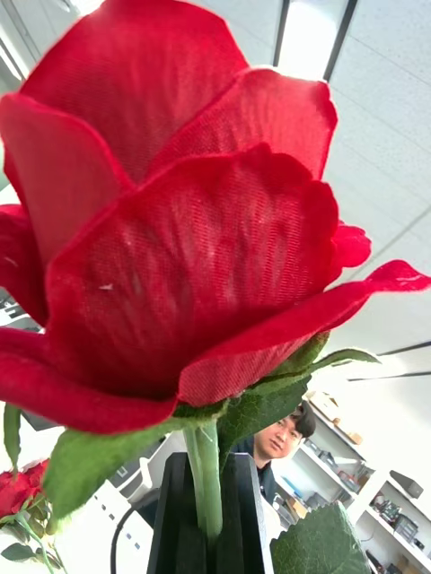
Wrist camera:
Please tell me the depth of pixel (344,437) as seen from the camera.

208.7 inches

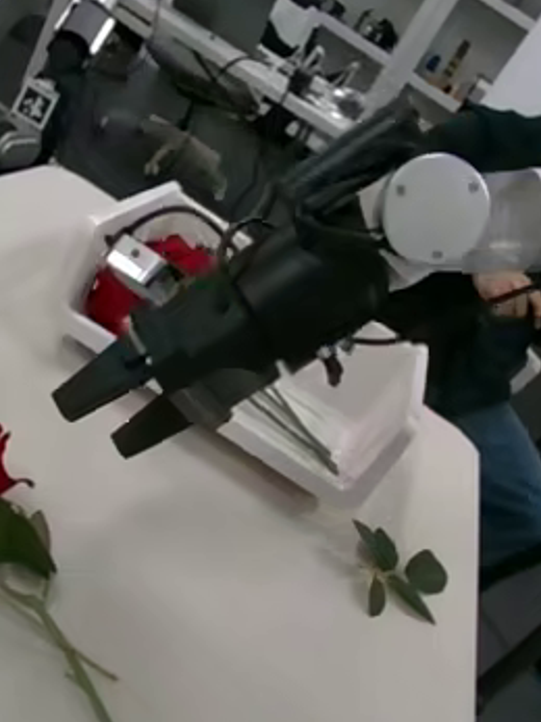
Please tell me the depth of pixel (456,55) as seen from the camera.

219.9 inches

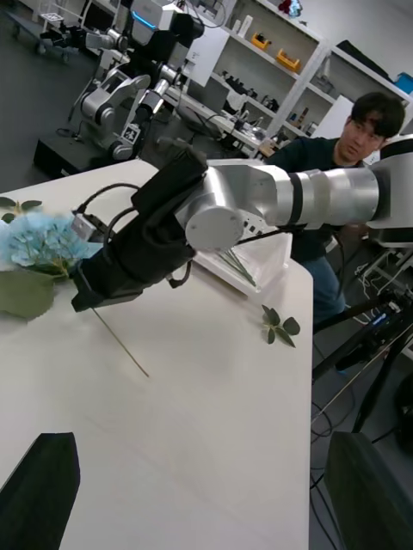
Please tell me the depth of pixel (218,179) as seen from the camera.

15.4 inches

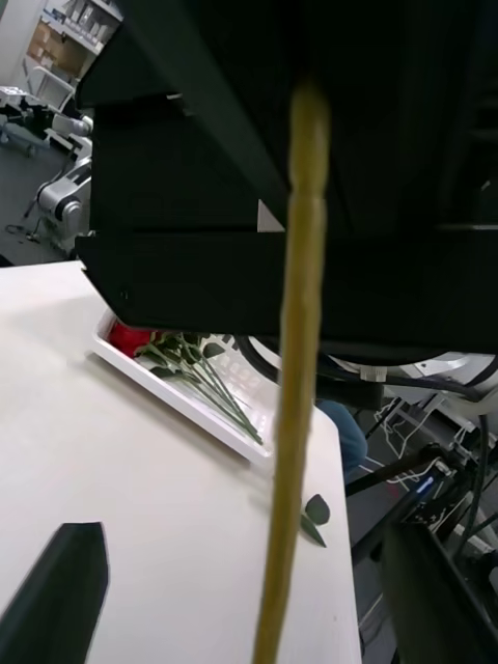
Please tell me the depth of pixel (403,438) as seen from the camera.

151.4 inches

